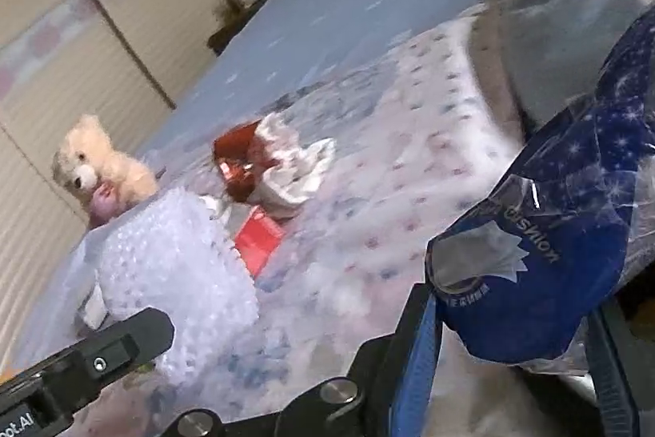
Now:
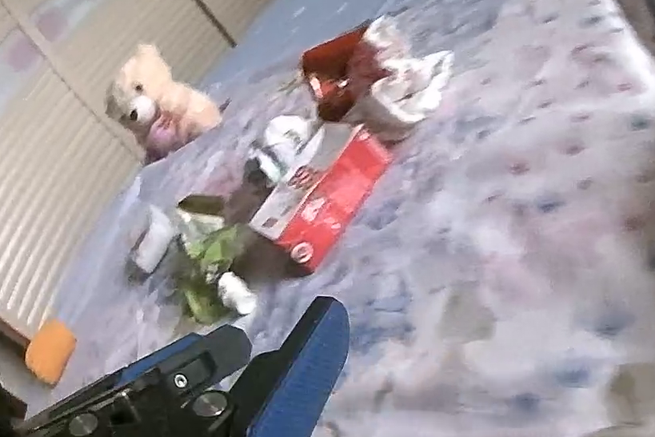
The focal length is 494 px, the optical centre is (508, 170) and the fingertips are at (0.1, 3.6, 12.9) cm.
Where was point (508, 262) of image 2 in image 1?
[356, 320]
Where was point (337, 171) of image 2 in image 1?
[239, 245]
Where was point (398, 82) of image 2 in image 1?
[285, 169]
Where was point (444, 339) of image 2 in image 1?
[308, 379]
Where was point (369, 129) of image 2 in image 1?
[264, 209]
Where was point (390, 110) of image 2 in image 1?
[279, 194]
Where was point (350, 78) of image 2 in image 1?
[252, 163]
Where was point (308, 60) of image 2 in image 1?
[217, 147]
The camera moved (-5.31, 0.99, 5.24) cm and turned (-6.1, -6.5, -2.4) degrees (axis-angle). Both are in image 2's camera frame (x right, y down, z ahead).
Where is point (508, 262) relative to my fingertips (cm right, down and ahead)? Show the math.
Match in image 1: (356, 320)
Lens distortion: too large to triangulate
Depth ≈ 19.9 cm
Right of the camera = (x − centre x) × depth ÷ focal length = (508 − 508) × 19.9 ÷ 494 = 0.0 cm
Down from the camera = (y − centre y) × depth ÷ focal length = (262 − 170) × 19.9 ÷ 494 = 3.7 cm
Offset = (right, down, depth) − fingertips = (0.0, 3.7, 19.9) − (0.1, 3.6, 12.9) = (-0.1, 0.1, 7.0) cm
Is that point where the fingertips would close? no
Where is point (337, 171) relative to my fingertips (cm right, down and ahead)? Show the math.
Match in image 1: (239, 245)
Lens distortion: too large to triangulate
Depth ≈ 26.6 cm
Right of the camera ≈ -9.6 cm
Down from the camera ≈ 0.1 cm
Offset = (right, down, depth) − fingertips = (-9.6, 0.1, 26.6) − (0.1, 3.6, 12.9) = (-9.7, -3.5, 13.7) cm
Is that point where the fingertips would close? no
